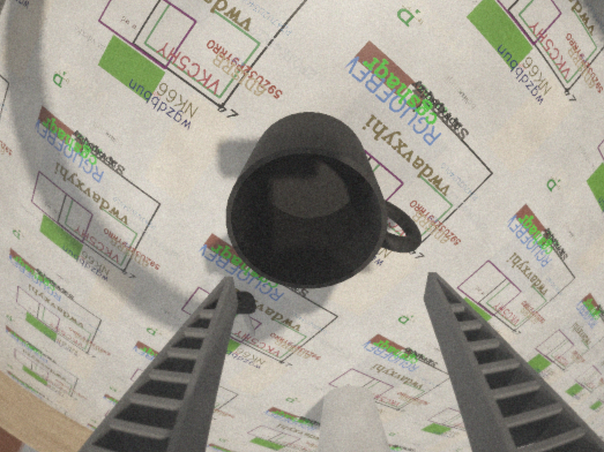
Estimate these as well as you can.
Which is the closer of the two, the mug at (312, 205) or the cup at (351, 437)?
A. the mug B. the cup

A

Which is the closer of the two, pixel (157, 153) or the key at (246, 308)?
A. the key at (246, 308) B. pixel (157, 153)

B

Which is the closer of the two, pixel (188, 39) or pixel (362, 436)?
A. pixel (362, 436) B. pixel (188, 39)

B

